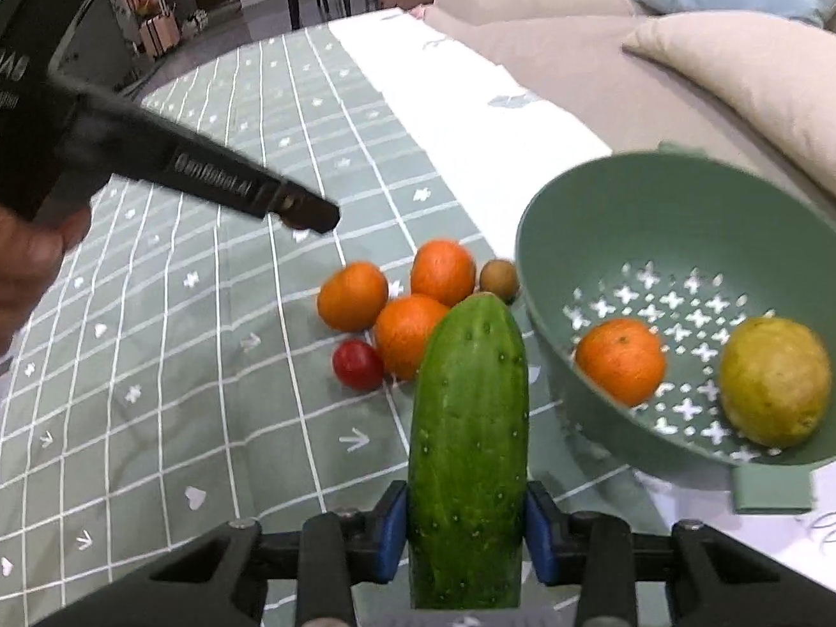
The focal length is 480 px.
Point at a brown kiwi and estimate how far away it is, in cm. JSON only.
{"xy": [499, 278], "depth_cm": 27.8}
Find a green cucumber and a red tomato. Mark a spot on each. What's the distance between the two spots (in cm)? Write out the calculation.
Green cucumber: pixel (469, 447), depth ≈ 12.5 cm
Red tomato: pixel (358, 364), depth ≈ 25.0 cm
Difference in the image plane ≈ 6.4 cm
Depth difference = 25.0 − 12.5 = 12.5 cm
Total distance = √(difference in the image plane² + depth difference²) = √(6.4² + 12.5²) = 14.0 cm
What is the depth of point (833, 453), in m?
0.144
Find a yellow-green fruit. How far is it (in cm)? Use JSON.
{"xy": [775, 380], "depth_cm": 18.4}
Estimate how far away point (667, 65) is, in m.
0.477
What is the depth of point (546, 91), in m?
0.471
